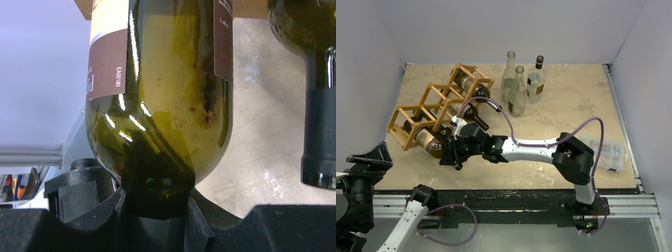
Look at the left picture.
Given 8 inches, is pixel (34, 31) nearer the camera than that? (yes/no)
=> no
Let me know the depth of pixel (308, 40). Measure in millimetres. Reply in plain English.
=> In camera coordinates, pixel (308, 40) has a depth of 131 millimetres.
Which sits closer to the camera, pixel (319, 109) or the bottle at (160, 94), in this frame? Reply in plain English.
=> Out of pixel (319, 109) and the bottle at (160, 94), closest to the camera is the bottle at (160, 94).
